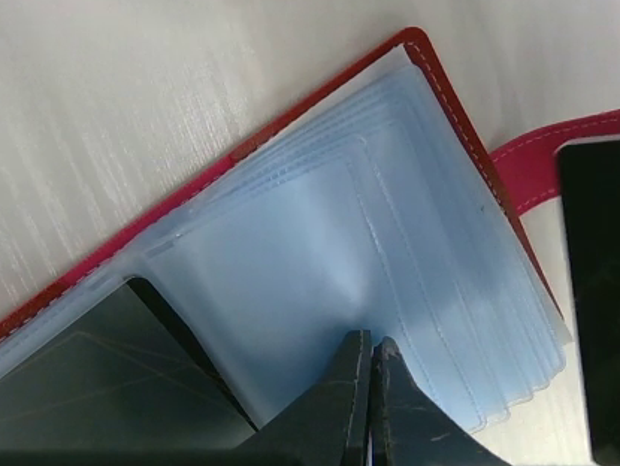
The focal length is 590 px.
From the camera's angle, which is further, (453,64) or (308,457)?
(453,64)

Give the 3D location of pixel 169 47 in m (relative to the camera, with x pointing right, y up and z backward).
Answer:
(-0.029, 0.038, -0.127)

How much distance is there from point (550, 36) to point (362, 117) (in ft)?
0.221

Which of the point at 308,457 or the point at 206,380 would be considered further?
the point at 206,380

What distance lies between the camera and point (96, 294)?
0.121 meters

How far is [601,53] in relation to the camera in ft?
0.562

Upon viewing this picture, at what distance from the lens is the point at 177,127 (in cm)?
13.0

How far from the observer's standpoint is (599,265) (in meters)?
0.095

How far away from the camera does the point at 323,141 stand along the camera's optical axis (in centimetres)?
13.6

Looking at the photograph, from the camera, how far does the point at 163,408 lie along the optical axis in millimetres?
125

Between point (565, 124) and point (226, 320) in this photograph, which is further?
point (565, 124)

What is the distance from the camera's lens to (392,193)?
5.55 inches

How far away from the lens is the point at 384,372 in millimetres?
111

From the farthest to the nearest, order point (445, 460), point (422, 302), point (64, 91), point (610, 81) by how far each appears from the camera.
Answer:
1. point (610, 81)
2. point (422, 302)
3. point (64, 91)
4. point (445, 460)

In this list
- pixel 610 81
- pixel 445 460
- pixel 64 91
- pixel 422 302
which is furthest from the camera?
pixel 610 81

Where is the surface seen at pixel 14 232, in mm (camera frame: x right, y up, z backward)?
(-58, 0, -121)

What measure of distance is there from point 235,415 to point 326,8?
0.314 feet

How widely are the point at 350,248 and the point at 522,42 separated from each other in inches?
3.05

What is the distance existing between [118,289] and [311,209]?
0.045 metres

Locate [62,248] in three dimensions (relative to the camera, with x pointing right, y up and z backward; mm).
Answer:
(-50, -3, -124)

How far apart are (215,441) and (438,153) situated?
0.283ft

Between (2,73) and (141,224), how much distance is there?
0.037 meters

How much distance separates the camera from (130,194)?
5.03 inches
